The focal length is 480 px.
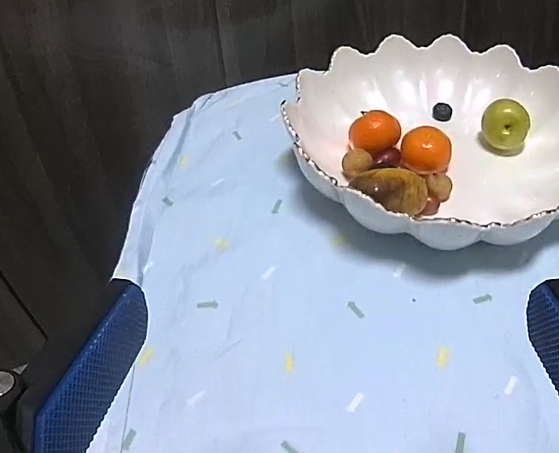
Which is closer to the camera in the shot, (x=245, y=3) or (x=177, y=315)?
(x=177, y=315)

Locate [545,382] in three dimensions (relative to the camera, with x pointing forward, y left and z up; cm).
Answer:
(26.1, -16.2, -10.6)

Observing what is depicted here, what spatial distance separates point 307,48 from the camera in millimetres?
635

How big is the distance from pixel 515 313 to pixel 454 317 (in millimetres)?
44

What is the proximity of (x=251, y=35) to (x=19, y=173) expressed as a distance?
35.0 centimetres

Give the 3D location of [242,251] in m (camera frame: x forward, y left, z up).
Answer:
(0.373, 0.029, -0.019)

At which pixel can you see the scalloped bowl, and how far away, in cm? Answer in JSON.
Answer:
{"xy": [539, 117], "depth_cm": 41.7}

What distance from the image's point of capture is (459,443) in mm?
246

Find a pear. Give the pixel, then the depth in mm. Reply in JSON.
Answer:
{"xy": [391, 186], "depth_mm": 316}

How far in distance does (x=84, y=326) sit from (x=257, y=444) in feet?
0.663

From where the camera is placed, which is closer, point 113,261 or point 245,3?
point 245,3

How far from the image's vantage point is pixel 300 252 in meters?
0.368

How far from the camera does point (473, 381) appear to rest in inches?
10.78

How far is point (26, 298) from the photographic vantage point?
0.667m

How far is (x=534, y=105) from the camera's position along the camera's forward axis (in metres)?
0.423

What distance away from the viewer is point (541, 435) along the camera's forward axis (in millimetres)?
237

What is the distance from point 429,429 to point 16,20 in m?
0.534

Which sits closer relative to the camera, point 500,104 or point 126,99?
point 500,104

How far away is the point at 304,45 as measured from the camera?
0.629m
